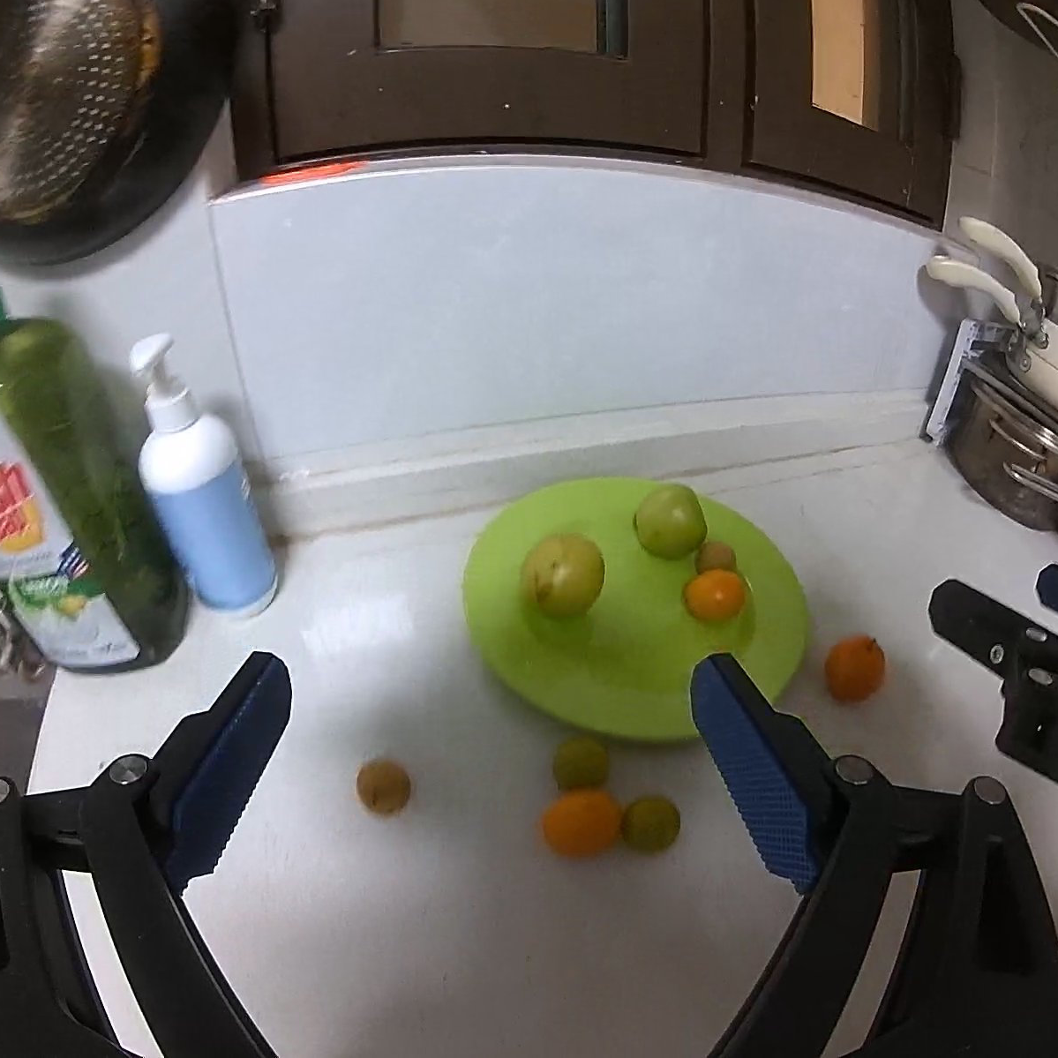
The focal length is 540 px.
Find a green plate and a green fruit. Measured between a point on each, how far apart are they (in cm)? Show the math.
Green plate: pixel (611, 669), depth: about 29.5 cm
Green fruit: pixel (671, 526), depth: about 34.3 cm
Offset in the image plane: about 9.4 cm
Depth offset = 34.3 - 29.5 = 4.8 cm
Straight-line distance = sqrt(offset in the image plane^2 + depth offset^2) = sqrt(9.4^2 + 4.8^2) = 10.6 cm
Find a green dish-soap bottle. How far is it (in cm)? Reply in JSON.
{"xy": [38, 478], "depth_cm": 19.8}
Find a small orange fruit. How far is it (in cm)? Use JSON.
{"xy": [857, 661], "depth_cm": 25.4}
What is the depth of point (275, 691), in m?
0.098
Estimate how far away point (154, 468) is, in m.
0.253
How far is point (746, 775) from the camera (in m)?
0.078
